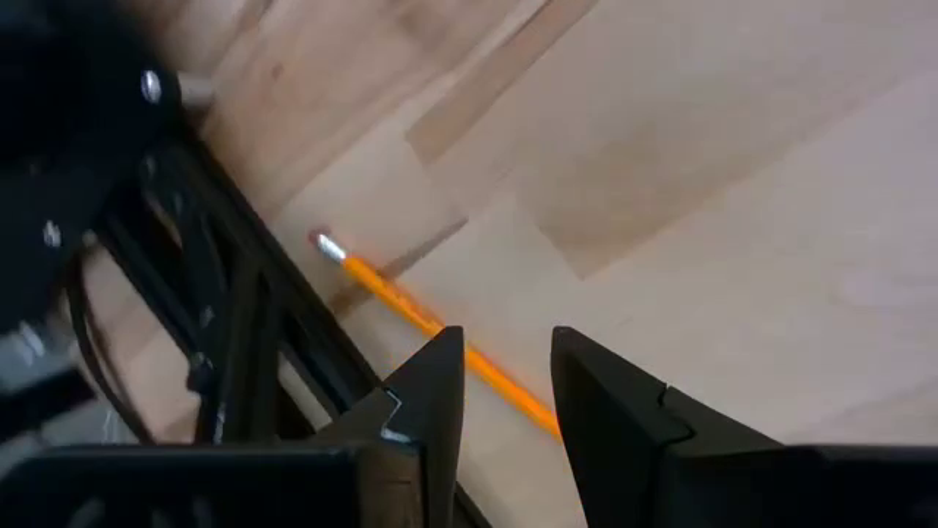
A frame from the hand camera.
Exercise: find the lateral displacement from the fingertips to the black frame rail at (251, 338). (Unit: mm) left: 97 mm
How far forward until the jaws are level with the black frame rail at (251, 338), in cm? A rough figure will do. 7 cm
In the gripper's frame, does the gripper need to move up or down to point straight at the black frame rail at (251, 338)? down
